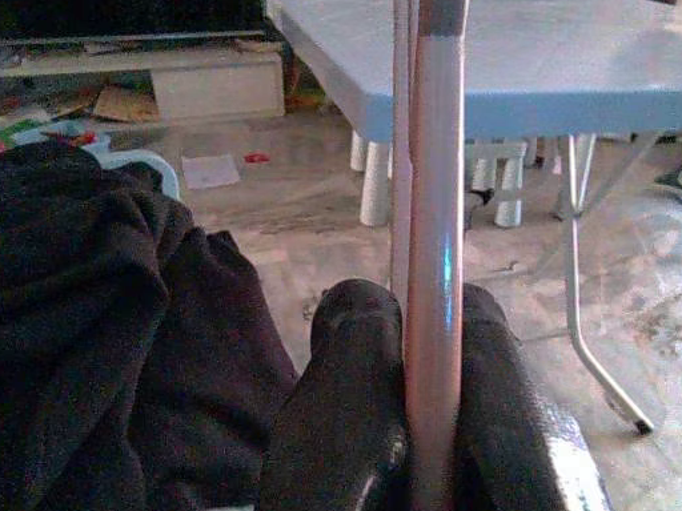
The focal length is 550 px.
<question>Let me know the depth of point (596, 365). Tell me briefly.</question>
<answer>Roughly 1032 mm.</answer>
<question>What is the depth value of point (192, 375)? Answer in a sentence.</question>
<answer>The camera is 343 mm from point (192, 375).</answer>
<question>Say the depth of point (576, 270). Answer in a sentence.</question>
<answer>That's 1042 mm.</answer>
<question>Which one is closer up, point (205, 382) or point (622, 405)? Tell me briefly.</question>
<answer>point (205, 382)</answer>
